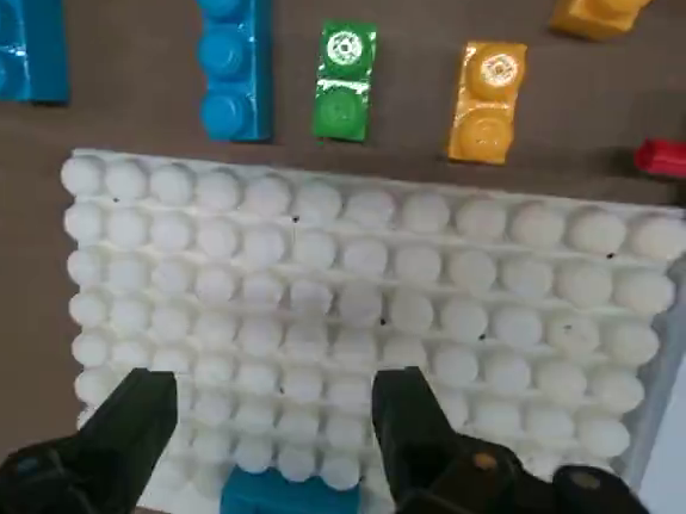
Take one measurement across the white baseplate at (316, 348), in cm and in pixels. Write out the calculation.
True size ≈ 37.2 cm
Edges: (77, 325), (641, 381)
Size in pixels = √((641 - 77)² + (381 - 325)²) = 567 px
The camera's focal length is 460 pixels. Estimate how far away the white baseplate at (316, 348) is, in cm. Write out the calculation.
Distance = focal length · true size / size in pixels = 460 · 37.2 / 567 = 30.2 cm
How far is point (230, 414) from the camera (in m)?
0.33
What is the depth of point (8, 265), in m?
0.37
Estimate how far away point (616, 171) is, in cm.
27.7
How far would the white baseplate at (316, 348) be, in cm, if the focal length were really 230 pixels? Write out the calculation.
Distance = focal length · true size / size in pixels = 230 · 37.2 / 567 = 15.1 cm
